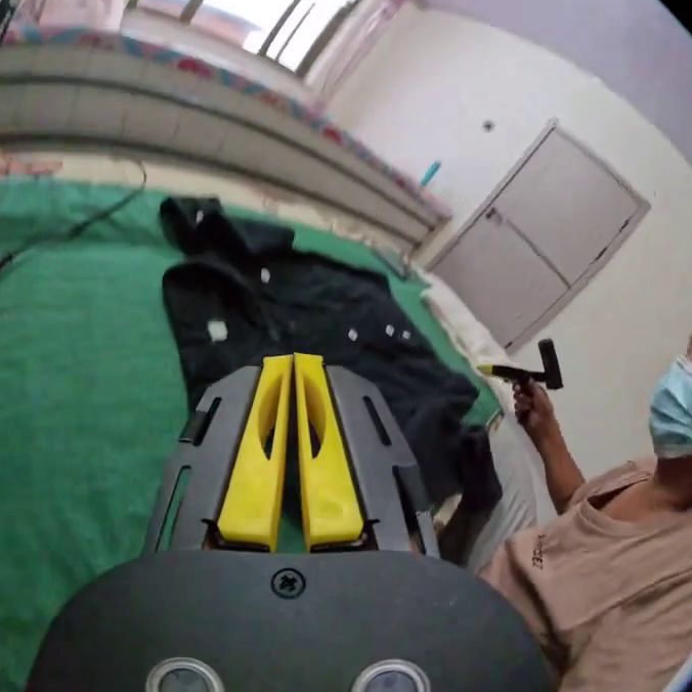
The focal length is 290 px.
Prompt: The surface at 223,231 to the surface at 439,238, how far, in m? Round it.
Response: approx. 2.6 meters

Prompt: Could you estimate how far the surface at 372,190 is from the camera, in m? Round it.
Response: approx. 1.8 meters

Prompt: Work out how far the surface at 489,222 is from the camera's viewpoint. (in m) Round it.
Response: approx. 2.3 meters

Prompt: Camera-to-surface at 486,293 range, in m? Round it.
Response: approx. 2.4 meters

